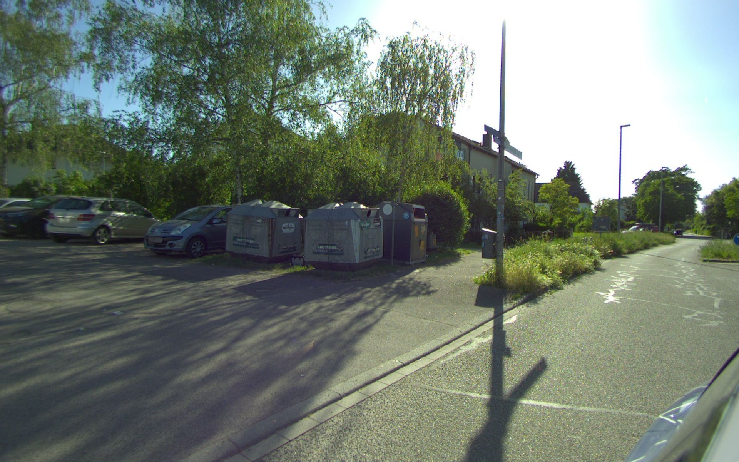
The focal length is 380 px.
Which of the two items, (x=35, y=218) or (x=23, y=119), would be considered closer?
(x=35, y=218)

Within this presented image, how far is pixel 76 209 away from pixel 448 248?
13.6 m

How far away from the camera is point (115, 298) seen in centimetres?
559

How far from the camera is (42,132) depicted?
2237 centimetres

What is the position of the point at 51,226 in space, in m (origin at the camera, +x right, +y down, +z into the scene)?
(-10.29, -0.01, 12.56)

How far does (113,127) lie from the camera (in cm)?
1378

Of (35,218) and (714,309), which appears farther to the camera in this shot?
(35,218)

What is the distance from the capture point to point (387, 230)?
36.6 ft

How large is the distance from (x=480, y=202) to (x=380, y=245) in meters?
16.7

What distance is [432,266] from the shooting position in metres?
10.6

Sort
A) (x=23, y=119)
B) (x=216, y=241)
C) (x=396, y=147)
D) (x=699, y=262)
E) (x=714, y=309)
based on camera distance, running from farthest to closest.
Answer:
1. (x=23, y=119)
2. (x=699, y=262)
3. (x=396, y=147)
4. (x=216, y=241)
5. (x=714, y=309)

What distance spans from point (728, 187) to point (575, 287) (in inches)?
3841

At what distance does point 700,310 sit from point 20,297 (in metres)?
10.9

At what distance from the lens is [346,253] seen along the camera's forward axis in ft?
28.5

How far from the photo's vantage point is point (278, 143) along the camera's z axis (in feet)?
54.2

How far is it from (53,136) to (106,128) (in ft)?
31.2

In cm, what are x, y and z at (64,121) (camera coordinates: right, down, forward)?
(-1887, -634, 2404)

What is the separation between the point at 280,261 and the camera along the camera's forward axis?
1024 centimetres

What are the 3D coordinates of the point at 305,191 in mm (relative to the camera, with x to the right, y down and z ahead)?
(-2274, -1277, 14603)

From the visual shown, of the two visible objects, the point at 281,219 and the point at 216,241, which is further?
the point at 216,241

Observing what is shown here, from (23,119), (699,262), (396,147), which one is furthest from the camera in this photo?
(23,119)

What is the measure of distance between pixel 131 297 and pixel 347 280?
3.87 metres

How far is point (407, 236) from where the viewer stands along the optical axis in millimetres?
10780
